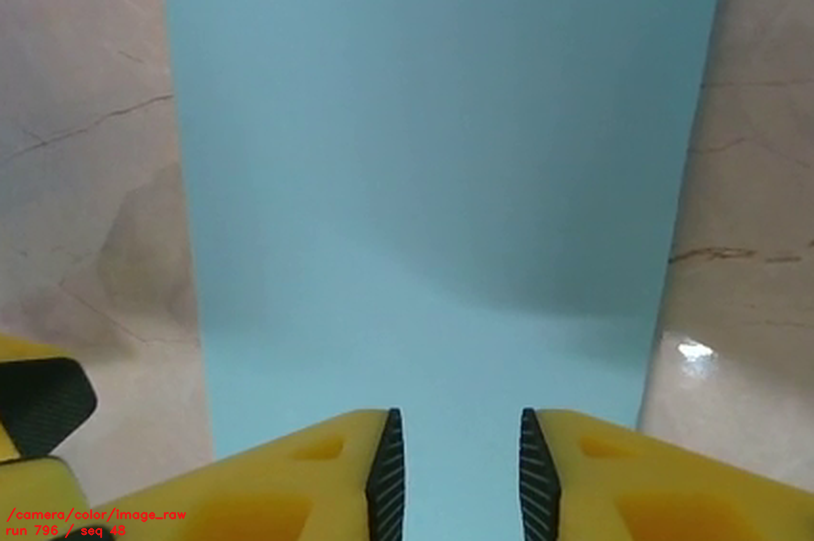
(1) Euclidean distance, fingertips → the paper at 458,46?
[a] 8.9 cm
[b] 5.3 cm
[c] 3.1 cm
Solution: [b] 5.3 cm
